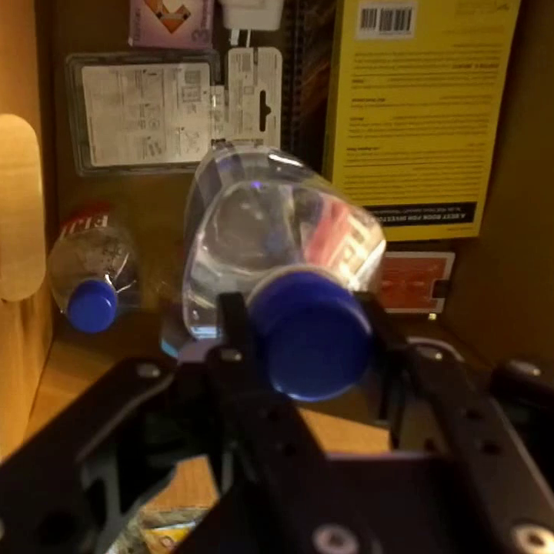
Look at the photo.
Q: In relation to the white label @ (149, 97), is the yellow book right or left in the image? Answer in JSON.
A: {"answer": "right"}
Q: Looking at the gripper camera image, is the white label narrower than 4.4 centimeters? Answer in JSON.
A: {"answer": false}
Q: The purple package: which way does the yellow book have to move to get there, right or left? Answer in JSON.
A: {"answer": "left"}
